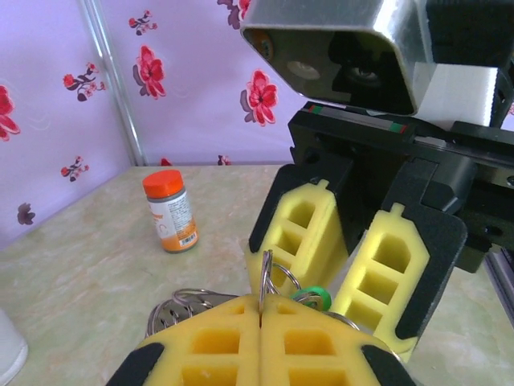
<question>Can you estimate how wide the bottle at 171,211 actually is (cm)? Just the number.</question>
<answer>5.0</answer>
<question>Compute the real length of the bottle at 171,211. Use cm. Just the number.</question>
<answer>11.4</answer>
